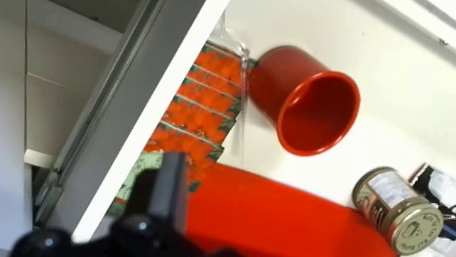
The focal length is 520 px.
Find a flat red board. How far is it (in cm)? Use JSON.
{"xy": [280, 225], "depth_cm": 65.8}
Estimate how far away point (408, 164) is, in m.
0.679
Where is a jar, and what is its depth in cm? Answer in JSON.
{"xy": [398, 211], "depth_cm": 63.0}
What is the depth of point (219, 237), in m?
0.636
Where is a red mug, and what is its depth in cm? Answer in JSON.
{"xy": [318, 111], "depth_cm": 56.5}
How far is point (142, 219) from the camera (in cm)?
11.8
